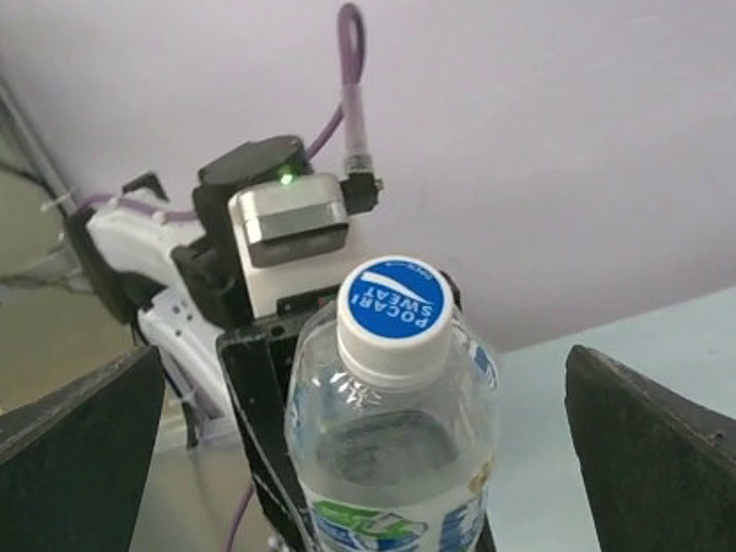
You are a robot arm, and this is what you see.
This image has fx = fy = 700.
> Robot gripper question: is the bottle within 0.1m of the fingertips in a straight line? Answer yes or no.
Yes.
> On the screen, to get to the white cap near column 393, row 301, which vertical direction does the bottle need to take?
Up.
